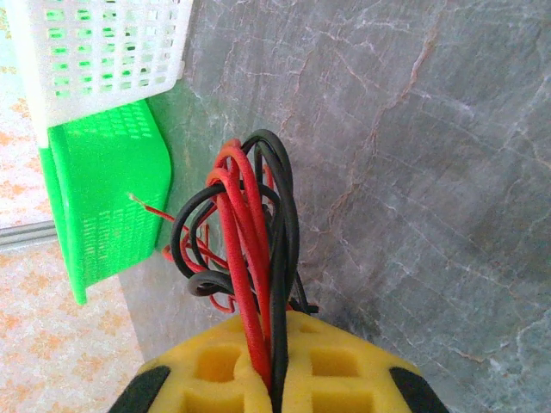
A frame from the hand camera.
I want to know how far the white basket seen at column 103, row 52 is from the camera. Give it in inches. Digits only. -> 8.0
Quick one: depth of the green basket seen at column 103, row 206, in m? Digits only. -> 0.282
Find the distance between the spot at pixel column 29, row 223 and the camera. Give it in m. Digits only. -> 0.775
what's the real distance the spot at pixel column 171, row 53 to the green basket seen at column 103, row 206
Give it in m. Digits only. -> 0.137
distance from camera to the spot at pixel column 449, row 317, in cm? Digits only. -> 12.2
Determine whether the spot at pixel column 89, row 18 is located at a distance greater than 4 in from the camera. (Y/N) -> Y.
